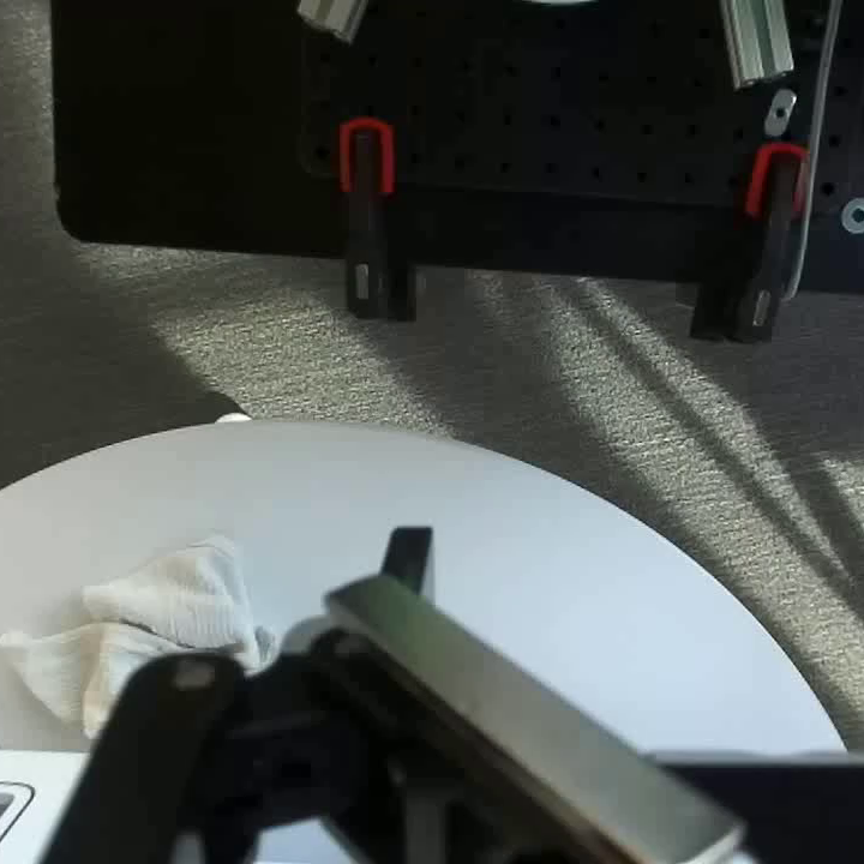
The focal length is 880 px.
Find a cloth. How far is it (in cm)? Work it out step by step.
Location: (174, 611)
Edge pixels: (27, 688), (247, 597)
Size in pixels = √((247 − 27)² + (688 − 597)²) = 238 px
Real size ≈ 18.7 cm
Depth = focal length × real size ÷ size in pixels = 880 × 18.7 ÷ 238 = 69.1 cm
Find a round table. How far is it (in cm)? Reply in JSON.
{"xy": [504, 505], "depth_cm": 68.0}
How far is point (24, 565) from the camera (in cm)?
69.0
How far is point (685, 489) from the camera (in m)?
1.424
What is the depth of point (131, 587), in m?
0.668
